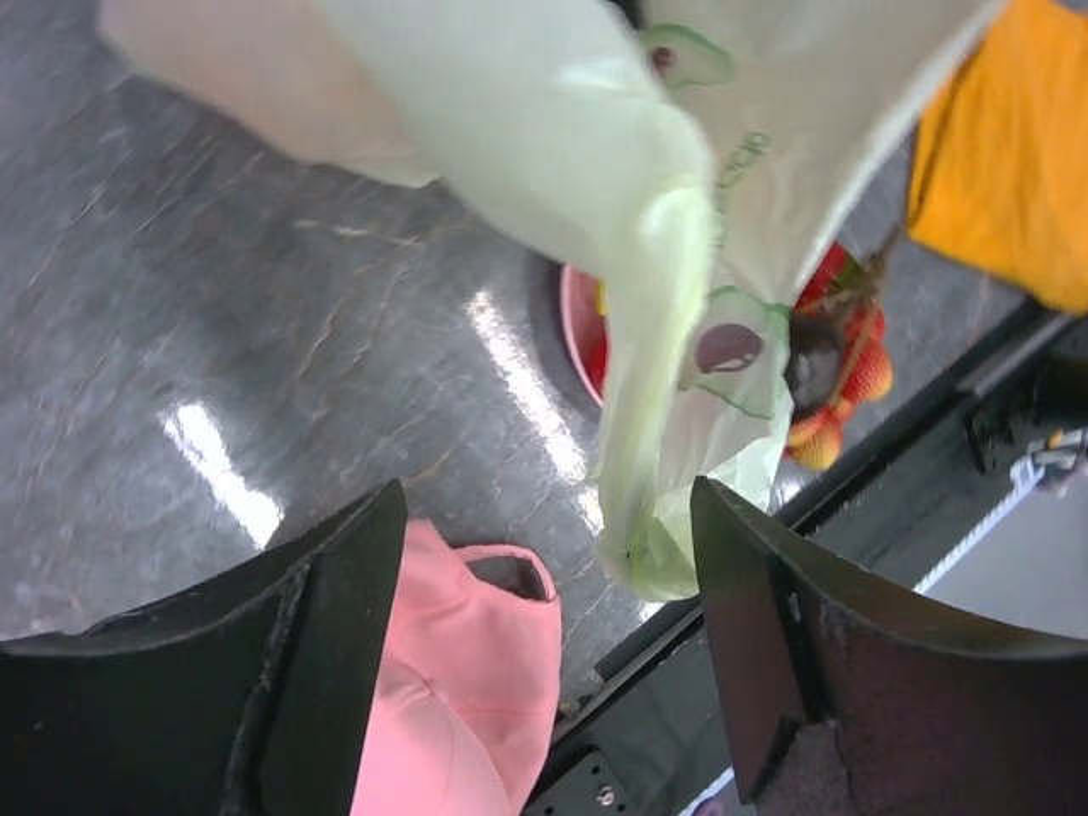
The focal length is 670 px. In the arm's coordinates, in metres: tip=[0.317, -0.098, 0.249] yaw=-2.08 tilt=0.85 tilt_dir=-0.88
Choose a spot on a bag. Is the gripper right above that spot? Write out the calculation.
Bag: at (765, 80)
Where the gripper would land: (388, 404)
Gap right in the picture ≈ 0.146 m
Gap up in the picture ≈ 0.147 m
Picture right, in the arm's axes = (cos(yaw), sin(yaw)) = (cos(-2.08), sin(-2.08)) = (-0.487, -0.873)
Picture up, in the arm's axes = (-sin(yaw), cos(yaw)) = (0.873, -0.487)
Move = gap right · picture right + gap up · picture up = 0.146 · (-0.487, -0.873) + 0.147 · (0.873, -0.487) = (0.057, -0.199) m
New position = tip + move = (0.317, -0.098) + (0.057, -0.199) = (0.374, -0.297) m
Distance to move = √(0.057² + (-0.199)²) = 0.207 m
Lined up (within 0.02 m)? 0.207 ≥ 0.02, so no
